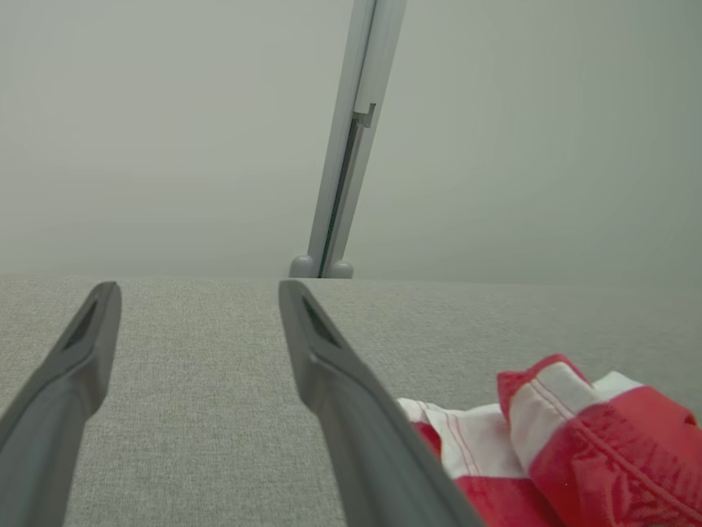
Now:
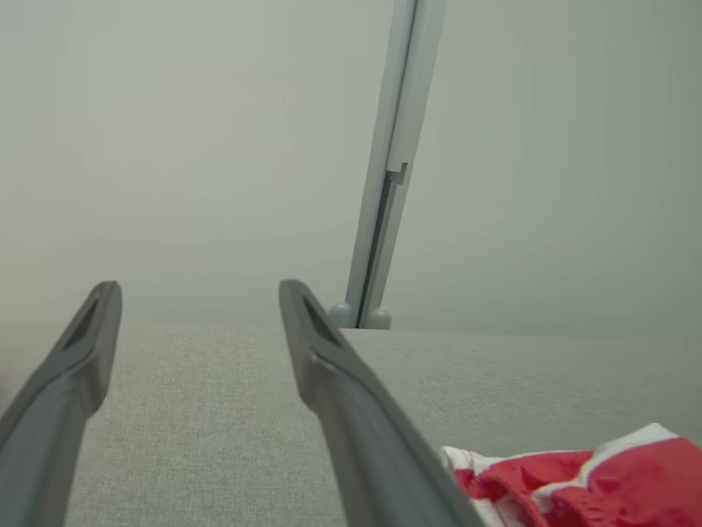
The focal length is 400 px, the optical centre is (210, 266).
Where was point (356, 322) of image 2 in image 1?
[318, 272]
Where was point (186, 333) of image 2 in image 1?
[132, 284]
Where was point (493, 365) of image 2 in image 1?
[459, 313]
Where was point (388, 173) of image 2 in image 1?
[356, 116]
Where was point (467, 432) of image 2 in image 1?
[434, 384]
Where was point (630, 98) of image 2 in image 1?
[605, 40]
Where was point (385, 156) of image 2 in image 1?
[353, 97]
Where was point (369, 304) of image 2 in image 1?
[332, 255]
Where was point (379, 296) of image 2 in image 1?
[342, 246]
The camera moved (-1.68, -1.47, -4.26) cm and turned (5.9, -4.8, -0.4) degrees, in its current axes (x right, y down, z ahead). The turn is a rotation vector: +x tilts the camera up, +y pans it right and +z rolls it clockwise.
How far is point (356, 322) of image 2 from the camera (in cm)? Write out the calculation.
Match in image 1: (318, 272)
Lens distortion: small
Without the rotation = (318, 272) rotated by (-5.9, 4.8, 0.4) degrees = (356, 315)
Disparity in y = 315 - 322 = -7 px, too small to triangulate
Estimated depth ≈ 76.8 cm
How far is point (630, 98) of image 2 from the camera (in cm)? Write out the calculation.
Match in image 1: (605, 40)
Lens distortion: too large to triangulate
Estimated depth ≈ 56.3 cm
